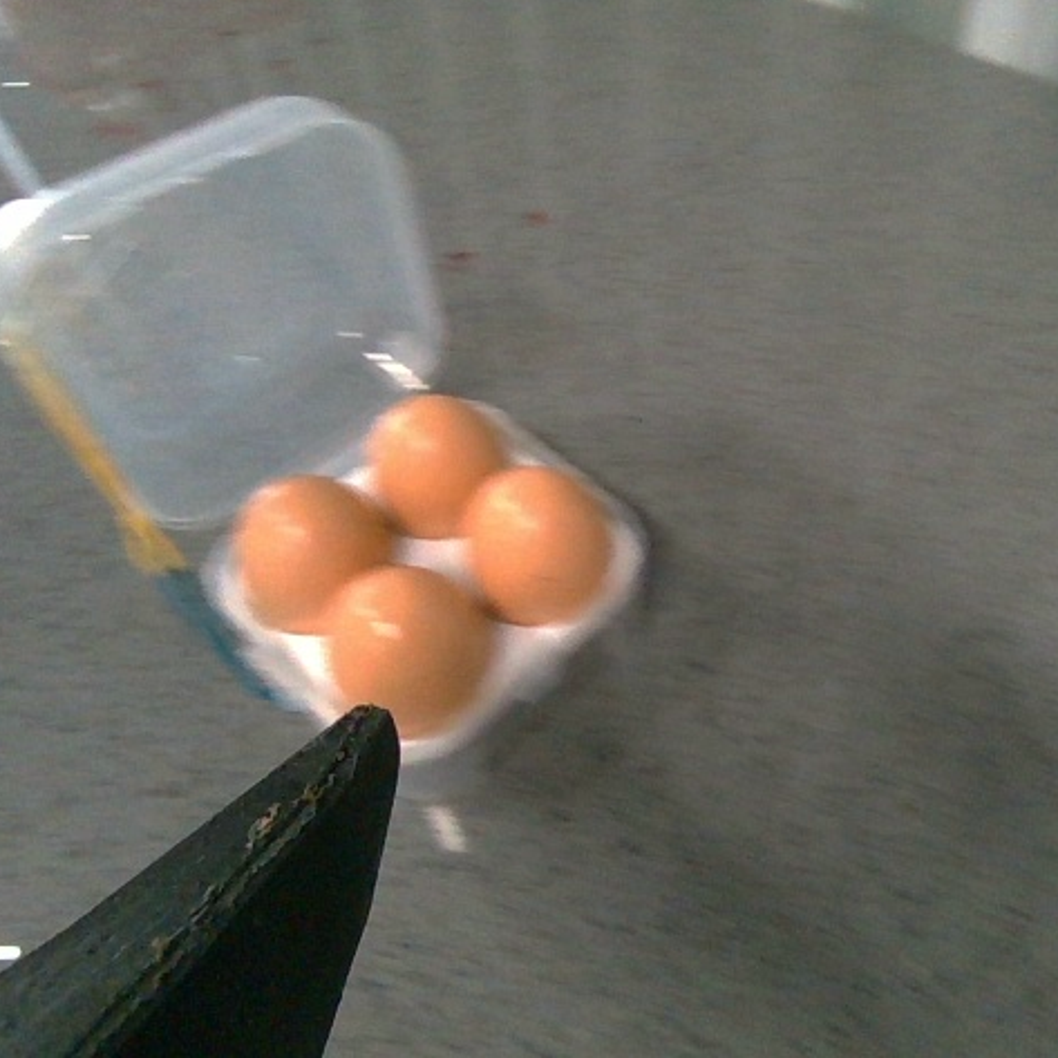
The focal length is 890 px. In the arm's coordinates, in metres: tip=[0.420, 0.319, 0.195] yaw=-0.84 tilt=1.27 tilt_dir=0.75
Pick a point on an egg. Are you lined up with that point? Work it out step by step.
Egg: pixel (309, 533)
Spot straight below the gripper: (732, 1044)
Offset right in the image ≈ -0.108 m
Offset up in the image ≈ 0.109 m
Image right, in the arm's axes = (cos(yaw), sin(yaw)) = (cos(-0.84), sin(-0.84)) = (0.667, -0.745)
Image up, in the arm's axes = (-sin(yaw), cos(yaw)) = (0.745, 0.667)
Move = offset right × image right + offset up × image up = -0.108 × (0.667, -0.745) + 0.109 × (0.745, 0.667) = (0.009, 0.153) m
New position = tip + move = (0.420, 0.319) + (0.009, 0.153) = (0.429, 0.472) m
Length of the move = √(0.009² + 0.153²) = 0.153 m
Lined up (within 0.02 m)? 0.153 ≥ 0.02, so no
